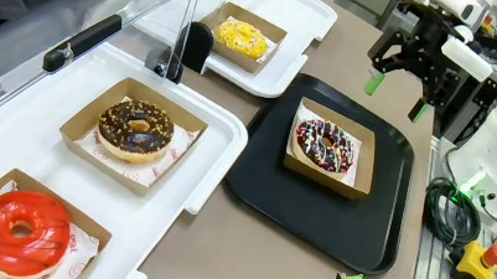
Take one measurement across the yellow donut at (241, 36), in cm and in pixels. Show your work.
Real size: about 8.8 cm
Edges: (220, 26), (265, 49)
Size in pixels = sqrt((265 - 220)^2 + (49 - 26)^2) = 51 px
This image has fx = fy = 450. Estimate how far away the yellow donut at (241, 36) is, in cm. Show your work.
Distance = focal length * real size / size in pixels = 450 * 8.8 / 51 = 77.6 cm
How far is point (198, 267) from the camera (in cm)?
48.0
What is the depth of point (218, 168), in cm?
55.3
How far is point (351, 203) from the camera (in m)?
0.607
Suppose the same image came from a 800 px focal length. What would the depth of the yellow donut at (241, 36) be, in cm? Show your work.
Distance = focal length * real size / size in pixels = 800 * 8.8 / 51 = 138.0 cm
